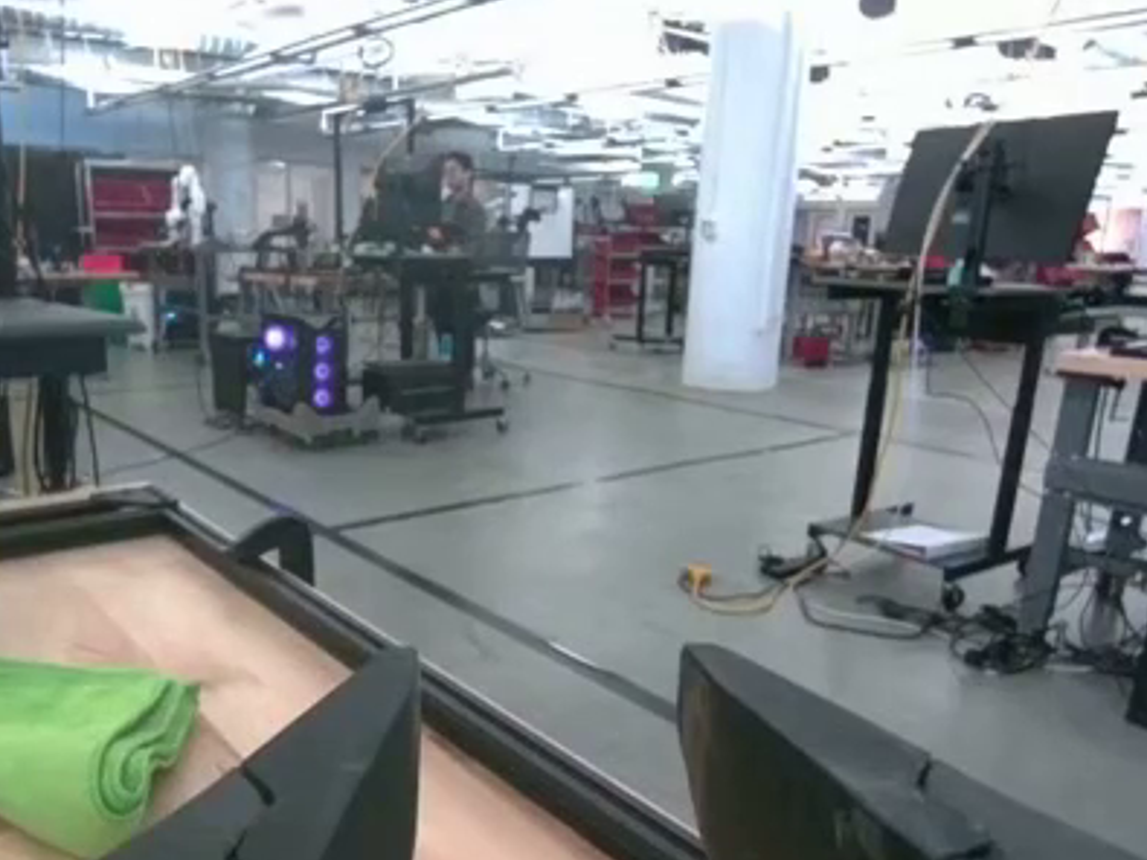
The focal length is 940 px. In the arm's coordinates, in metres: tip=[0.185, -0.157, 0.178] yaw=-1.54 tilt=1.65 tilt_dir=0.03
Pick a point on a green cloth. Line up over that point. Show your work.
Green cloth: at (53, 739)
Spot straight below the gripper: below the image
Offset right in the image ≈ -0.177 m
Offset up in the image ≈ 0.277 m
Image right, in the arm's axes = (cos(yaw), sin(yaw)) = (cos(-1.54), sin(-1.54)) = (0.031, -1.000)
Image up, in the arm's axes = (-sin(yaw), cos(yaw)) = (1.000, 0.031)
Move = offset right · image right + offset up · image up = -0.177 · (0.031, -1.000) + 0.277 · (1.000, 0.031) = (0.272, 0.186) m
New position = tip + move = (0.185, -0.157) + (0.272, 0.186) = (0.457, 0.029) m
Length of the move = √(0.272² + 0.186²) = 0.330 m
Lined up to begin with (within 0.02 m)? 0.330 ≥ 0.02, so no
